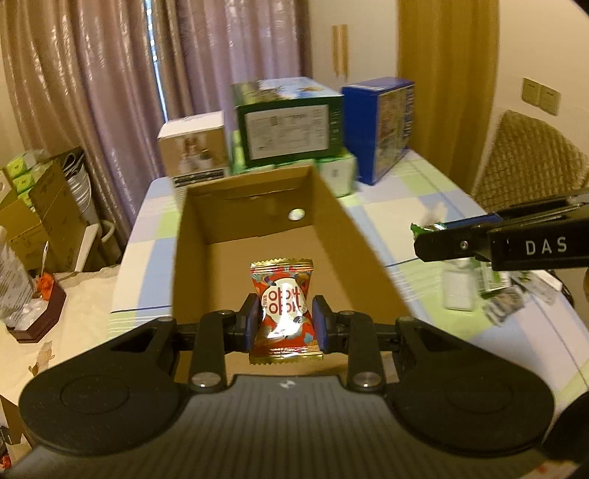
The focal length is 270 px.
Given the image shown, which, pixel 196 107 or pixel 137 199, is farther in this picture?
pixel 137 199

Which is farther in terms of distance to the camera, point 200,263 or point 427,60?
point 427,60

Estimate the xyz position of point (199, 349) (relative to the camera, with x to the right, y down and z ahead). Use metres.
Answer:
(-0.026, 0.035, 0.074)

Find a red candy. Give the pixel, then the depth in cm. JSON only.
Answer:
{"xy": [282, 306], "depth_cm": 14.7}

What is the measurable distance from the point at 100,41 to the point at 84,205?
890 mm

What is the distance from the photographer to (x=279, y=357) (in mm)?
130

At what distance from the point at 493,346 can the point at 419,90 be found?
0.745m

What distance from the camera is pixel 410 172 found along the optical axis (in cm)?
67.1

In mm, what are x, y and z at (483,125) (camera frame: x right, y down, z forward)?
(795, -438, 840)

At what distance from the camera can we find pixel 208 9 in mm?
1002

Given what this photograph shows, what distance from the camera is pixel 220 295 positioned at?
1.330ft

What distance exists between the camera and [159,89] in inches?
46.35

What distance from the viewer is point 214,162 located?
1.720 feet

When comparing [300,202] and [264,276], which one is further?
[300,202]

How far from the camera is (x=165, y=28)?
0.977 m

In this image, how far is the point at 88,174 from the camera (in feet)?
4.102

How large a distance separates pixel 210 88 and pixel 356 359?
1508 mm

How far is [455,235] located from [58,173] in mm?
1413
